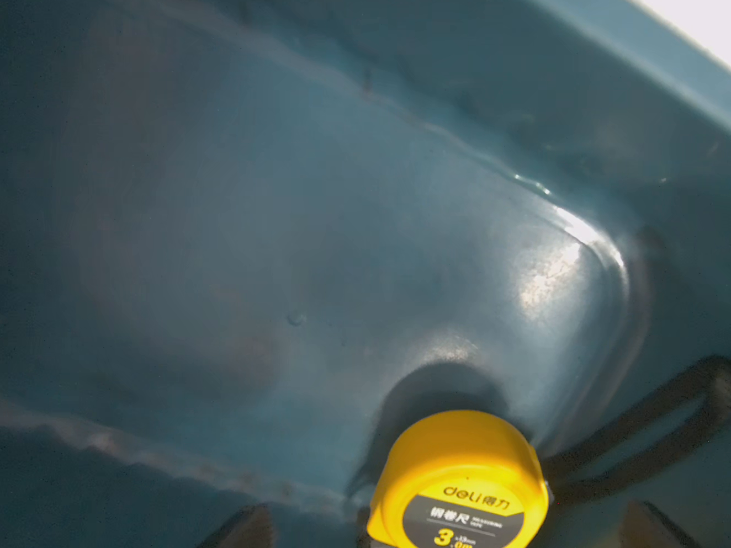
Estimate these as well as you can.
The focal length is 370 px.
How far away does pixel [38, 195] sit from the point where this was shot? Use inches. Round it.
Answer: 5 in
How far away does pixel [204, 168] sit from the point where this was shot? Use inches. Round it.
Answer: 5 in
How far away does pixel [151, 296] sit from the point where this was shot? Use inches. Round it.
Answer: 5 in
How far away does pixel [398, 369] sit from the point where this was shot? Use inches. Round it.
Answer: 5 in
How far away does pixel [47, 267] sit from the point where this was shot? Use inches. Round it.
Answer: 5 in
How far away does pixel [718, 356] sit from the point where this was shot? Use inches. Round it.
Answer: 4 in
